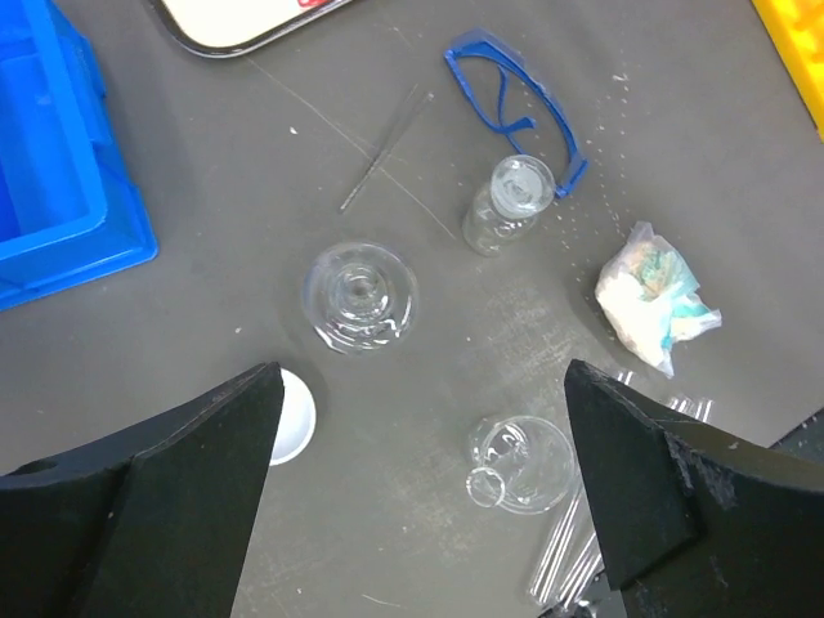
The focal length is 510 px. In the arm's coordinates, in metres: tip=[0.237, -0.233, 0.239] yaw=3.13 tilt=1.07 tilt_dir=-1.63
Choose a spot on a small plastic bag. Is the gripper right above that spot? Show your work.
Small plastic bag: pixel (650, 303)
Where the gripper would land: (398, 397)
Gap right in the picture ≈ 0.176 m
Gap up in the picture ≈ 0.065 m
Picture right, in the arm's axes = (cos(yaw), sin(yaw)) = (cos(3.13), sin(3.13)) = (-1.000, 0.012)
Picture up, in the arm's axes = (-sin(yaw), cos(yaw)) = (-0.012, -1.000)
Move = gap right * picture right + gap up * picture up = 0.176 * (-1.000, 0.012) + 0.065 * (-0.012, -1.000) = (-0.177, -0.063) m
New position = tip + move = (0.237, -0.233) + (-0.177, -0.063) = (0.060, -0.296) m
Distance to move = sqrt((-0.177)^2 + (-0.063)^2) = 0.188 m
Lined up (within 0.02 m)? 0.188 >= 0.02, so no
